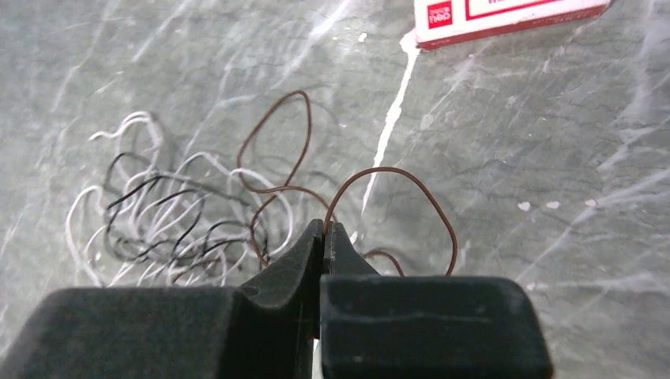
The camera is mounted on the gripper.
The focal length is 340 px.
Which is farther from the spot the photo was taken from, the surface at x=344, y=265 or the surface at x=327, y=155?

The surface at x=327, y=155, I'd say.

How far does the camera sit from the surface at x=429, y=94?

It's 161 mm away.

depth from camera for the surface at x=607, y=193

Approximately 136 mm.

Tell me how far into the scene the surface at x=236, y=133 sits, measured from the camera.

The depth is 207 mm.

